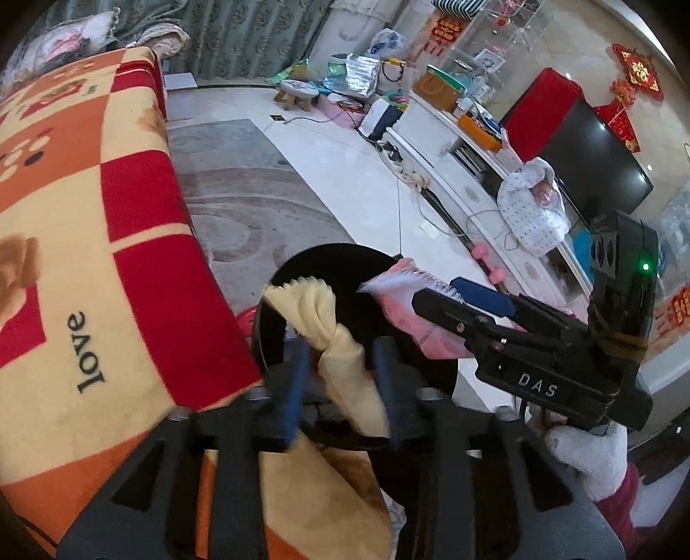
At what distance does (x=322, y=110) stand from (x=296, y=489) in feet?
6.399

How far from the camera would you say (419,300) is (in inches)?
6.22

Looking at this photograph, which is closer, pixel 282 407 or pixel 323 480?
pixel 282 407

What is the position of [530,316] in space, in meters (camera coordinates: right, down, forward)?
(0.141, 0.026, 0.161)

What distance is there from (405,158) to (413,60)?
2.964 ft

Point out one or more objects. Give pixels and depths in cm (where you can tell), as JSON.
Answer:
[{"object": "round black bin", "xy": [345, 267], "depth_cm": 28.9}, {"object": "twisted yellow wrapper", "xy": [332, 340]}, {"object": "TV cabinet", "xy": [453, 172], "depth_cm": 131.7}, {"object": "pink packet", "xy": [401, 297], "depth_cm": 17.5}]

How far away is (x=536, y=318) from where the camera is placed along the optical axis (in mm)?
156

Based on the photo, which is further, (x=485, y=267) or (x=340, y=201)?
(x=485, y=267)

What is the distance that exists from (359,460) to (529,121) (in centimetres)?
180.9

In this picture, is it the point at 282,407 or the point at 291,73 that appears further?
the point at 291,73

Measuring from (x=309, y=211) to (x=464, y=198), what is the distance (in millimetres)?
898

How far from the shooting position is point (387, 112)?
144.5cm

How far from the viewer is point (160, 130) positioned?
9.83 inches

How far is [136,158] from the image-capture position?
197mm

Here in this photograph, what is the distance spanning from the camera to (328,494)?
0.131 metres

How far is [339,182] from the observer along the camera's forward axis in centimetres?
117.4

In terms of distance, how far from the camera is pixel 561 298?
1065 millimetres

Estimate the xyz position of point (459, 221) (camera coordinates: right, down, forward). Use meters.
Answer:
(0.670, -0.343, 1.378)
